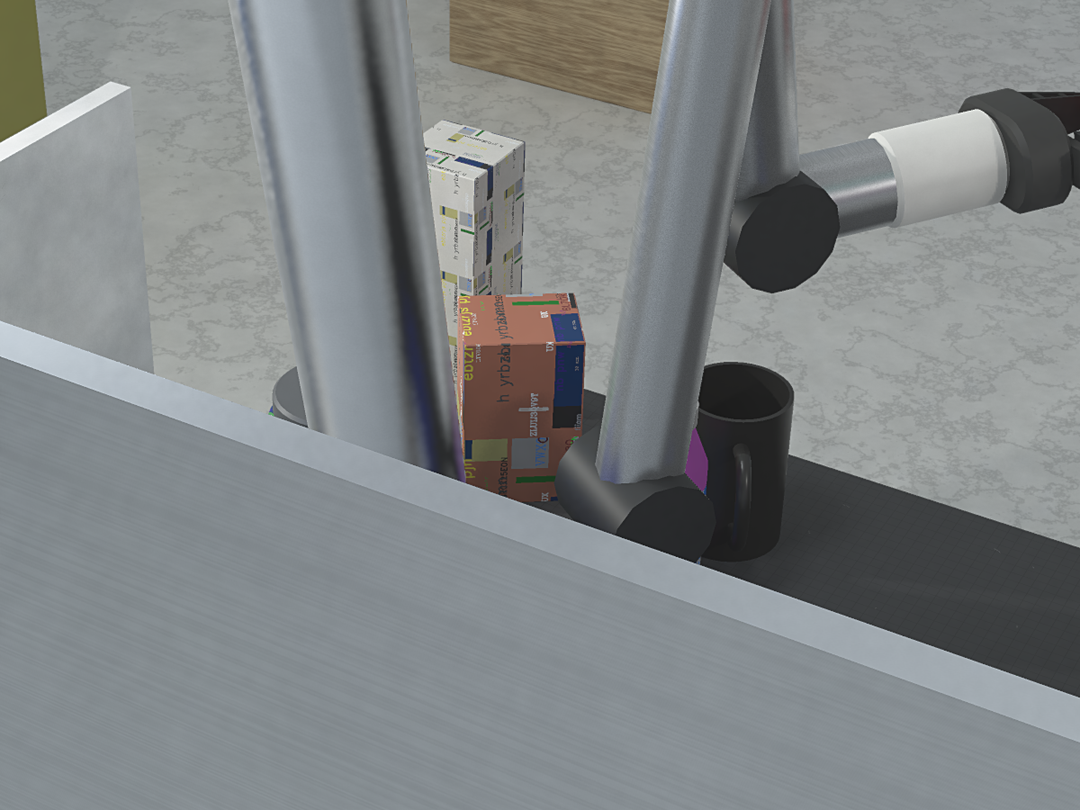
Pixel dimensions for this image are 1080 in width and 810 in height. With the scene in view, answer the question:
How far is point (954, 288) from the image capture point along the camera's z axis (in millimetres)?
3075

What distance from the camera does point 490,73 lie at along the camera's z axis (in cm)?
363.9

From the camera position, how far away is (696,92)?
1.032 meters

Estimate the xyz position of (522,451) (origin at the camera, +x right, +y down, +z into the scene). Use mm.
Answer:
(-12, 31, 1463)

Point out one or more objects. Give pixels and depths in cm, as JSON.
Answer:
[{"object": "mug", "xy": [744, 455], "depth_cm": 137.2}]

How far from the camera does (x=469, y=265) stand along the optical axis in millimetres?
1504

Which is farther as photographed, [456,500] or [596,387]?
[596,387]

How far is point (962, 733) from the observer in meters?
0.682

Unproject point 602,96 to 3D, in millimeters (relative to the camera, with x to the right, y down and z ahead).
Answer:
(101, -496, 3549)

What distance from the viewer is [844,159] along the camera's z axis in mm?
1142

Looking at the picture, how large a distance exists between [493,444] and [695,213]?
42.6cm

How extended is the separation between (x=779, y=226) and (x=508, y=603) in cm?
41.9

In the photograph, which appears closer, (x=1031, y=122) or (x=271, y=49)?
(x=271, y=49)

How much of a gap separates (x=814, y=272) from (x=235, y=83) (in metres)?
2.558

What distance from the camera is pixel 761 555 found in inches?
56.78

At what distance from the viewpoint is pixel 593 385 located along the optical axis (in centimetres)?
283.8

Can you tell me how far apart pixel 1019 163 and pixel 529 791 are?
505 mm

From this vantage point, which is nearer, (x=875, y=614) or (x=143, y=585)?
(x=143, y=585)
